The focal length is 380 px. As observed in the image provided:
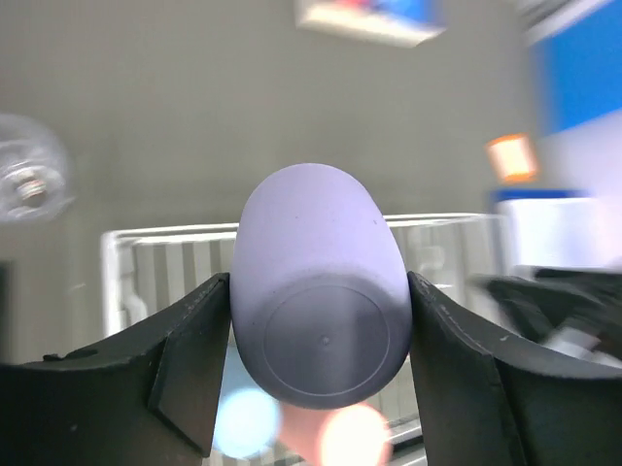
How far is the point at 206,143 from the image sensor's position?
1.482 ft

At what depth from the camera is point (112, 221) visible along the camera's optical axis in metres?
0.399

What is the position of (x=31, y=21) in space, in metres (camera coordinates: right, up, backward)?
(-0.294, 0.219, -0.389)

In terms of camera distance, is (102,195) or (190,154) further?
(190,154)

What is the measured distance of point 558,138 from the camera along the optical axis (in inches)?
29.73

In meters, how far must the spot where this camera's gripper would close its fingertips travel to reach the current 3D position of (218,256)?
0.315

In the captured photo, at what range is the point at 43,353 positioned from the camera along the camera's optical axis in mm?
359

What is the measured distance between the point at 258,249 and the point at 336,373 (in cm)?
4.7

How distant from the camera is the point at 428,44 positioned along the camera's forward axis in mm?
636

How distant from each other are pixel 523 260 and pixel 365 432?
0.493 m

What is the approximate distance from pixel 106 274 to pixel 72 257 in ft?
0.116

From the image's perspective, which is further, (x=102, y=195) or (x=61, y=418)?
(x=102, y=195)

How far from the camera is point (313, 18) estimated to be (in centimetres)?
52.2

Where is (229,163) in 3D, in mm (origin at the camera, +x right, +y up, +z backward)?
(-105, 85, -462)

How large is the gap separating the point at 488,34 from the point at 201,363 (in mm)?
814

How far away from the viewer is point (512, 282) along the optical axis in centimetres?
30.7

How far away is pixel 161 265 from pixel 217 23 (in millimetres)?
310

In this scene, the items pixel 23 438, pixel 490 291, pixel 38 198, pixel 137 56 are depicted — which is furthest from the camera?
pixel 137 56

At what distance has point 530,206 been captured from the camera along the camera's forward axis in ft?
2.247

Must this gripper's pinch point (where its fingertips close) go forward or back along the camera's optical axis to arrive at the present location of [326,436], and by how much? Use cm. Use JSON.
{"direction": "forward", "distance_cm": 13.8}

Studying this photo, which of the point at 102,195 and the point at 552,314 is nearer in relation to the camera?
the point at 552,314

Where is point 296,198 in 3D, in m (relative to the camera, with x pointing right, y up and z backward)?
(-0.007, 0.013, -0.142)

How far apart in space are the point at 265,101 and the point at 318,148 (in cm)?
9.2

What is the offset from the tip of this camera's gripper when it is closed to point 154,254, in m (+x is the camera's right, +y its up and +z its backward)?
(-0.178, -0.004, -0.263)

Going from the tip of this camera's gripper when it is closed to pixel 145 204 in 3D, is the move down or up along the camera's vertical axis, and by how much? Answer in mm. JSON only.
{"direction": "up", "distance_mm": 51}

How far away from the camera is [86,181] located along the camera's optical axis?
0.393m

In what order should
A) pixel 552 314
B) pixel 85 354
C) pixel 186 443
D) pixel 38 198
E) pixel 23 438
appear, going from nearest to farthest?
pixel 23 438, pixel 85 354, pixel 186 443, pixel 552 314, pixel 38 198
